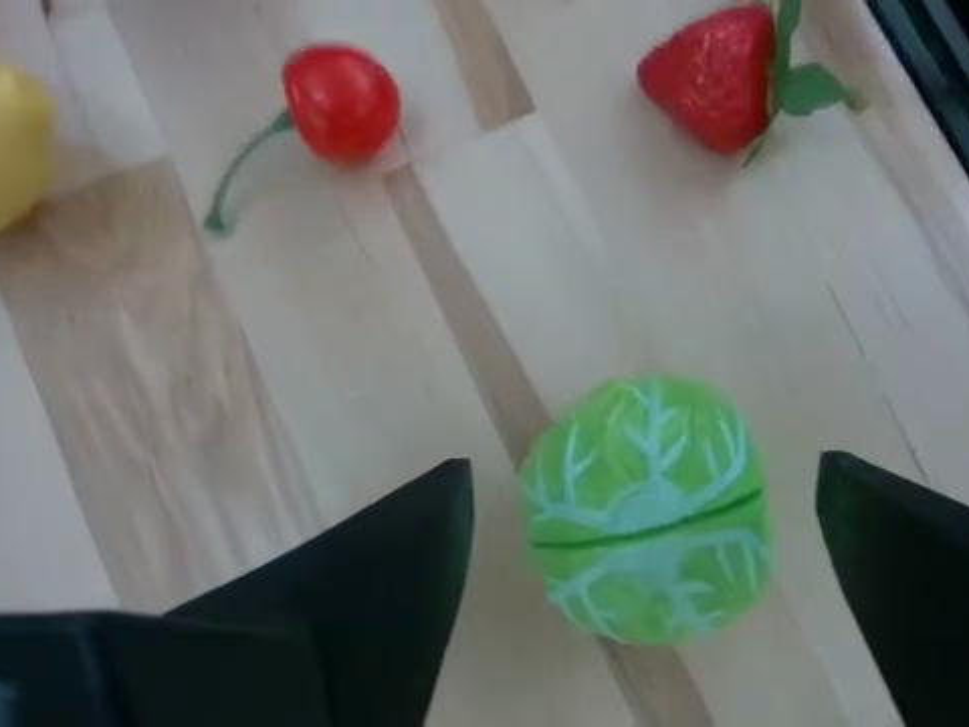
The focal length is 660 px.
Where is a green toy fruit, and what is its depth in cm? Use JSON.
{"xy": [649, 536], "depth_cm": 11.4}
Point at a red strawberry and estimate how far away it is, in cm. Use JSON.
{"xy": [703, 71], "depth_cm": 14.9}
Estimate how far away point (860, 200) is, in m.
0.173
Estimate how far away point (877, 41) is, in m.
0.181
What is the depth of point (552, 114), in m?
0.170
